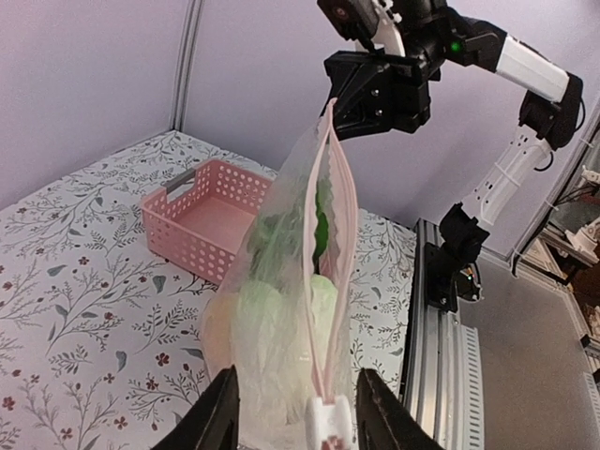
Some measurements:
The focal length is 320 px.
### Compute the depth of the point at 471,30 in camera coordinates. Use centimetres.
27.2 cm

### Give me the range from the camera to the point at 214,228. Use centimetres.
54.0 cm

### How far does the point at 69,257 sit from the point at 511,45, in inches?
26.0 in

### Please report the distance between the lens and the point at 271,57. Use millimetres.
709 mm

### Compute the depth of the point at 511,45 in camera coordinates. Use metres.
0.283 m

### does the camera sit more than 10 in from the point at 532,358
Yep

